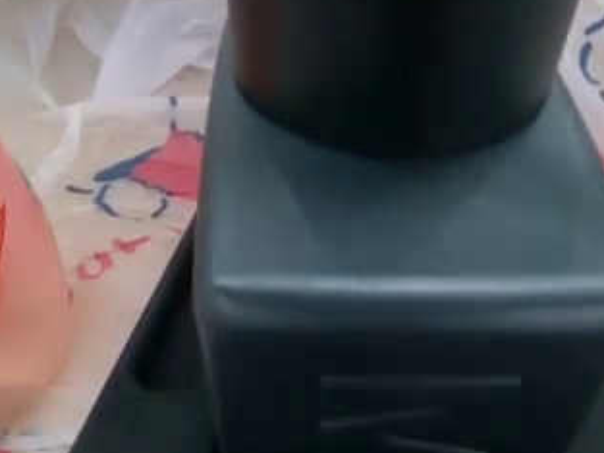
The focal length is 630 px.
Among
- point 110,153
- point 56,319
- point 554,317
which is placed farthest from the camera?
point 110,153

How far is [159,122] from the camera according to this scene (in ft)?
0.68

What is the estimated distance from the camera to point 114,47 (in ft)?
0.73

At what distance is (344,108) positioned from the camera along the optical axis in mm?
58

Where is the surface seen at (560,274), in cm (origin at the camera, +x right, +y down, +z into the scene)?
(2.2, 0.4, 5.4)

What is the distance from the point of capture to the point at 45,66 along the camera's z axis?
0.22 metres

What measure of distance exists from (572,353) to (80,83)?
0.654 feet

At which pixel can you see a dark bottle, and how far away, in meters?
[421,266], 0.054 meters

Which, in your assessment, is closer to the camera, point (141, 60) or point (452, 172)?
point (452, 172)

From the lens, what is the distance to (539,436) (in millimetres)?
61

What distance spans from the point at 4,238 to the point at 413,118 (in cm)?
8.2

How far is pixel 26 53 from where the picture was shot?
22.2cm

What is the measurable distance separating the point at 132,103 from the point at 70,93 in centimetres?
2.2

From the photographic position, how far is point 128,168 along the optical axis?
0.19 meters

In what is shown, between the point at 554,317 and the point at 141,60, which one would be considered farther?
the point at 141,60

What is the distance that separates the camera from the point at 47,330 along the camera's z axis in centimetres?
12.6

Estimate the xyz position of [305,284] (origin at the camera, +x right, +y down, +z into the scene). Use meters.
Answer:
(0.000, 0.005, 0.052)

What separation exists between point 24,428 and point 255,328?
3.92 inches
